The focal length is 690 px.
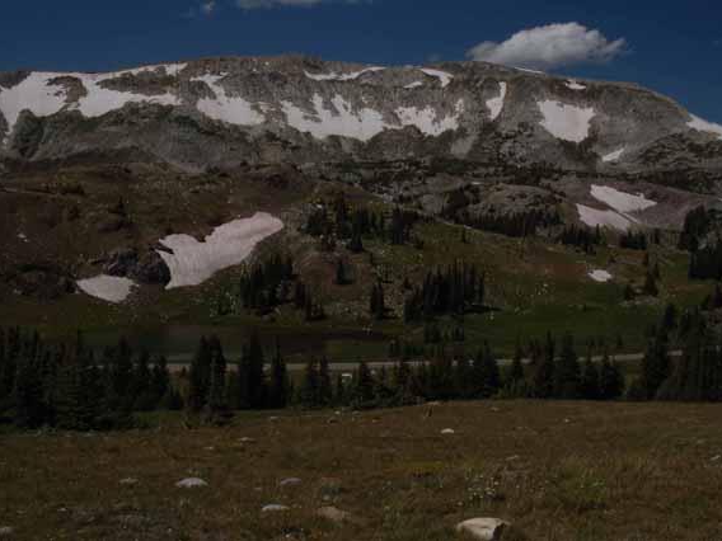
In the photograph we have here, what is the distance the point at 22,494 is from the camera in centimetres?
1877

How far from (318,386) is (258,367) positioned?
7315 mm

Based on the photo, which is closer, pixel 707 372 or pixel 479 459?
pixel 479 459

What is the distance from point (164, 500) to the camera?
694 inches

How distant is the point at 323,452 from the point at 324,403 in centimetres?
4424

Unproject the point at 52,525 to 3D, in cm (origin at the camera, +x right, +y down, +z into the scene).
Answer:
(-684, 566, 1535)

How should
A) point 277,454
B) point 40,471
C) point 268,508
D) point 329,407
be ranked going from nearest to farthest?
point 268,508 < point 40,471 < point 277,454 < point 329,407

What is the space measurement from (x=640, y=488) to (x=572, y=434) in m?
17.9

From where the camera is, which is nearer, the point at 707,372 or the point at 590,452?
the point at 590,452

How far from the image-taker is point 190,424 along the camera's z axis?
45.2 metres

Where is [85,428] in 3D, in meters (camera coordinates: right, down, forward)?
(-17.12, 9.86, 43.06)

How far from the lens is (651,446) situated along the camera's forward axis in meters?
28.8

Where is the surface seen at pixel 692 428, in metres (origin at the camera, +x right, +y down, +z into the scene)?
(17.57, 8.40, 36.65)

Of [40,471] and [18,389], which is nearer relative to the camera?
[40,471]

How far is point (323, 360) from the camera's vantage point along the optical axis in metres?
77.3

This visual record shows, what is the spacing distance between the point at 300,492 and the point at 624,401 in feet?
187

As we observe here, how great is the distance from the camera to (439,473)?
20.6 m

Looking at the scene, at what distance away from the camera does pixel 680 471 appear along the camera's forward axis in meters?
20.3

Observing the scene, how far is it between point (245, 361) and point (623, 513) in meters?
64.4

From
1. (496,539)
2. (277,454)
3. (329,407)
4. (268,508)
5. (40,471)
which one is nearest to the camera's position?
(496,539)

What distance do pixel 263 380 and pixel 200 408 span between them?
35.3 feet

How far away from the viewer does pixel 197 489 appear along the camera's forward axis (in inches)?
764

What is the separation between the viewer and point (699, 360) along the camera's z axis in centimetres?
7499
